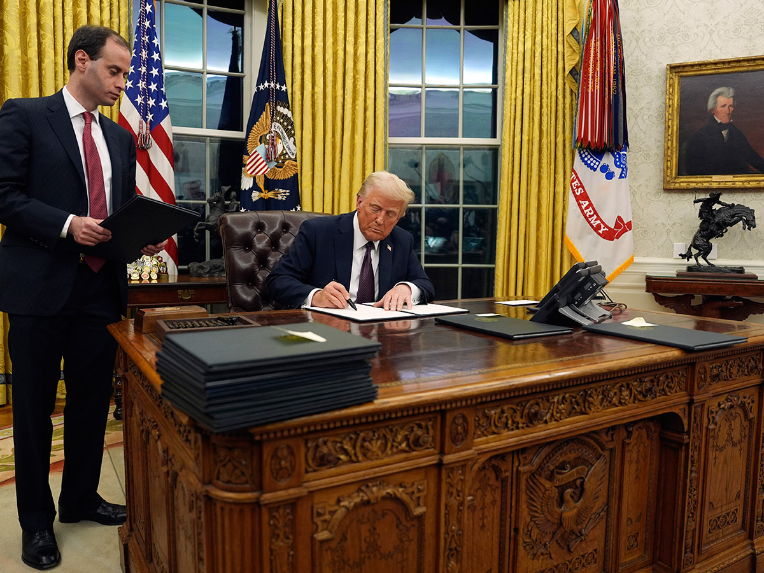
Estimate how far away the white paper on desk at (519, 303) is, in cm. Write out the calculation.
Edges: (496, 304), (538, 301)
Actual size ≈ 18.1 cm
Apparent size = √((538 − 496)² + (304 − 301)²) = 42 px
Focal length ≈ 590 px
Depth = focal length × actual size ÷ apparent size = 590 × 18.1 ÷ 42 = 254.3 cm
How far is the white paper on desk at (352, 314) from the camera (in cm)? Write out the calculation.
Edges: (308, 309), (405, 309)
Actual size ≈ 35.0 cm
Apparent size = 405 − 308 = 97 px
Depth = focal length × actual size ÷ apparent size = 590 × 35.0 ÷ 97 = 212.9 cm
